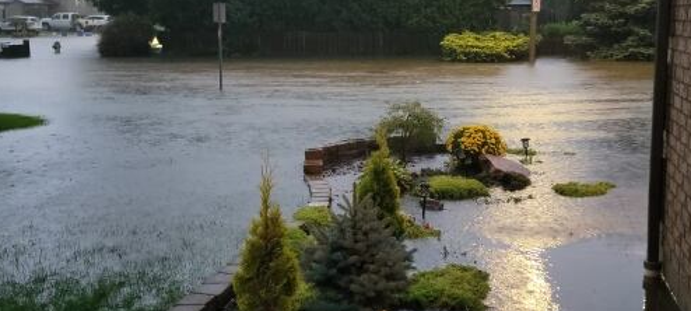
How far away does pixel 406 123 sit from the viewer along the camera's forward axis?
1158 centimetres

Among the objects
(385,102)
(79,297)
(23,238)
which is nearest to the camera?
(79,297)

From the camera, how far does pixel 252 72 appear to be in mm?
30433

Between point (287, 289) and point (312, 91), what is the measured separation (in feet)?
61.8

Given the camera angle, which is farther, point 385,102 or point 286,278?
point 385,102

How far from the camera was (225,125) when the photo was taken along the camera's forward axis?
15371 millimetres

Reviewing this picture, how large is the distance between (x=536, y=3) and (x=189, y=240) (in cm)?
2900

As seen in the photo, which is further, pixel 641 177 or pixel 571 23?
pixel 571 23

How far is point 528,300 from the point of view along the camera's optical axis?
543 cm

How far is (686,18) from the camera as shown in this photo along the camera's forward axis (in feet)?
16.5

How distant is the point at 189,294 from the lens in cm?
536

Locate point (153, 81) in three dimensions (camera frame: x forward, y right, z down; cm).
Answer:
(2597, -605, -231)

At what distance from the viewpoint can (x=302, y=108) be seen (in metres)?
18.0

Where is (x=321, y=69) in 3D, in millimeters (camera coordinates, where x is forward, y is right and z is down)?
(31736, -941, -3304)

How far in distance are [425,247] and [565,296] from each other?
4.95 feet

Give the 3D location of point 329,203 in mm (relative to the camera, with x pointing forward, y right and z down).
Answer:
(8217, -159, 475)

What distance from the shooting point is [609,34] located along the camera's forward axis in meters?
35.5

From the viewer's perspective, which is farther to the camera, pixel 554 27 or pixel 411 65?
pixel 554 27

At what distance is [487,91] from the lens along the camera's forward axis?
2186 cm

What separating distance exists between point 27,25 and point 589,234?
2858 inches

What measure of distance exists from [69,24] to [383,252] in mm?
79681

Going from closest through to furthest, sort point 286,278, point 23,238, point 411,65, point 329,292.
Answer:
point 286,278, point 329,292, point 23,238, point 411,65

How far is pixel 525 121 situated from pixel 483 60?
66.9ft
